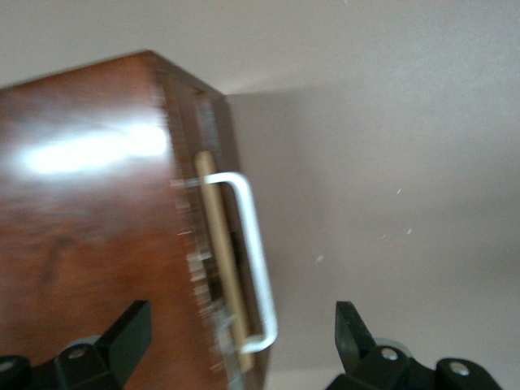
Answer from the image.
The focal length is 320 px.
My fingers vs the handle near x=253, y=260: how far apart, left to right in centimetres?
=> right 0.2
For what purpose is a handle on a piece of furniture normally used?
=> Pulling a door or drawer open
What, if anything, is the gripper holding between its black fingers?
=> The gripper is not holding anything between its fingers.
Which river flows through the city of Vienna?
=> The Danube
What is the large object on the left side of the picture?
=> It is a piece of brown wooden furniture that resembles a cabinet.
